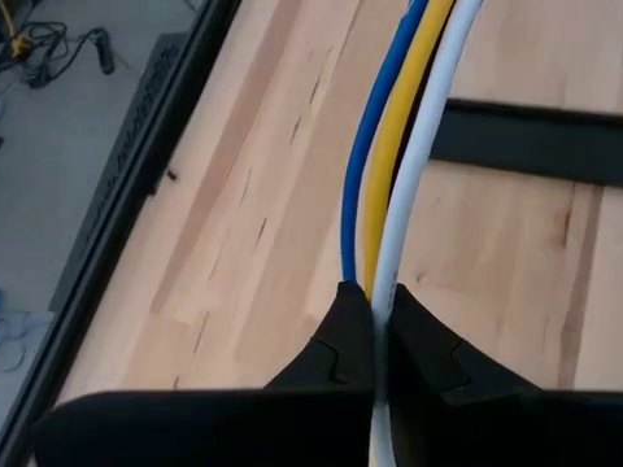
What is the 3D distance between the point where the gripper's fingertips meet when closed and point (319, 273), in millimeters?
201

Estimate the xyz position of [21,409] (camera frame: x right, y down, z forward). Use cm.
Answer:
(-22.6, 13.8, 34.0)

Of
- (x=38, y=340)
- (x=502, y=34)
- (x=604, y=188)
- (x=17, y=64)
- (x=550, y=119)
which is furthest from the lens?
(x=17, y=64)

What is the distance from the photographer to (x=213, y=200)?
36.6 centimetres

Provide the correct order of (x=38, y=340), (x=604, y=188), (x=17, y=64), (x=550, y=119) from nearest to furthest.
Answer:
(x=604, y=188)
(x=550, y=119)
(x=38, y=340)
(x=17, y=64)

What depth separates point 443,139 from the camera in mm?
310

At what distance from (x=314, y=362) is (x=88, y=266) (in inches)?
13.86

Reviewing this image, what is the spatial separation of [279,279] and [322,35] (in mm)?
231

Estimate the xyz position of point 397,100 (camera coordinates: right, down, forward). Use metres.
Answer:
(0.017, -0.027, 0.084)

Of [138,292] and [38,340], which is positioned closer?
[138,292]

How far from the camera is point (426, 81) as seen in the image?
0.082m

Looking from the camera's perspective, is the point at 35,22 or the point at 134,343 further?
the point at 35,22

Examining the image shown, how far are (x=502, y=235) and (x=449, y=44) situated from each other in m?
0.222

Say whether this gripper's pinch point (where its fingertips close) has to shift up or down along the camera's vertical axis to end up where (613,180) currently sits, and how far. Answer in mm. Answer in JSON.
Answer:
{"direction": "up", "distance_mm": 54}

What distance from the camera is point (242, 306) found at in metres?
0.322

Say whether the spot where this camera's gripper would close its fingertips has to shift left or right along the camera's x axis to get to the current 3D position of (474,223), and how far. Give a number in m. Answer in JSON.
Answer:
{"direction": "right", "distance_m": 0.095}

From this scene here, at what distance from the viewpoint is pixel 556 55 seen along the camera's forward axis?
0.304 m

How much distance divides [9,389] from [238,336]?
1.572 meters

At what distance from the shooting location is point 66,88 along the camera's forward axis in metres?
1.936

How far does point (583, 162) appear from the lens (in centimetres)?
26.8

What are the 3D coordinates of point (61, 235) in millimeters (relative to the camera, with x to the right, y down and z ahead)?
(-937, 8, 1638)

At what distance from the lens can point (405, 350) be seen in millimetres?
74

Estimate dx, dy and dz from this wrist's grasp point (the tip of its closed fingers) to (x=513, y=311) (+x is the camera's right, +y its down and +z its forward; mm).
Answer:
(109, 29, 146)

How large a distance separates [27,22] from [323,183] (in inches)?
102.39

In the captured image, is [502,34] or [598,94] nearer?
[598,94]

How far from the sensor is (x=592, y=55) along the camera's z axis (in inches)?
11.56

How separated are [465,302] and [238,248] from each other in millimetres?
178
